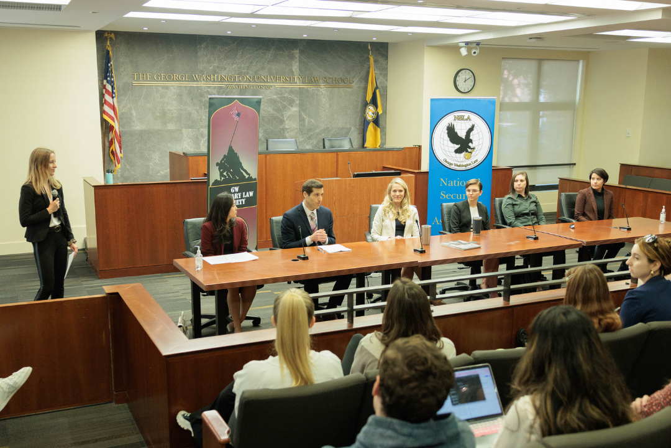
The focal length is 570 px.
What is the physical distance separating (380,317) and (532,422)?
5.91 ft

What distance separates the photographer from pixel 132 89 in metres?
8.99

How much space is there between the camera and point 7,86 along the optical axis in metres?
7.43

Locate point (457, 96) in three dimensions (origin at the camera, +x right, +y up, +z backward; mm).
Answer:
(2220, 2321, -10375)

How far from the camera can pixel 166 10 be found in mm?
6789

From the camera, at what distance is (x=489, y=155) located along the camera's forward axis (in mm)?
7559

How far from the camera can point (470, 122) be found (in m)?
7.38

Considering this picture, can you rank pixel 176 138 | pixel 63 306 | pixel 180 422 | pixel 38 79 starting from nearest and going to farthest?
pixel 180 422, pixel 63 306, pixel 38 79, pixel 176 138

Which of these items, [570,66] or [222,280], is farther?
[570,66]

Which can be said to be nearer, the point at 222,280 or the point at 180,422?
the point at 180,422

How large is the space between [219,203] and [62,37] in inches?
184

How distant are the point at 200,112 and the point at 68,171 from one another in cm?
249

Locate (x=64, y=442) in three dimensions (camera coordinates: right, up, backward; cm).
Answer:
(-155, -125, -327)

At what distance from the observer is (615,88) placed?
11.2m

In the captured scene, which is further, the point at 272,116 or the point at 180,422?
the point at 272,116

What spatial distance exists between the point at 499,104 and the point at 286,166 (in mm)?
5081

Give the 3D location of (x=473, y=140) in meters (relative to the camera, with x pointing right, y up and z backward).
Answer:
(1.81, 1.09, -7.46)

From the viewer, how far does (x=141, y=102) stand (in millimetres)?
9102

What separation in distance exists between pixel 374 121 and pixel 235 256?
22.3 feet

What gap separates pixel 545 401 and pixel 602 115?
36.4 ft

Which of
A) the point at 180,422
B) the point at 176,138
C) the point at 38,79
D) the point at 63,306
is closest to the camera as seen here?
the point at 180,422

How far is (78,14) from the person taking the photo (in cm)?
636

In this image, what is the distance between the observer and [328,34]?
9305 millimetres
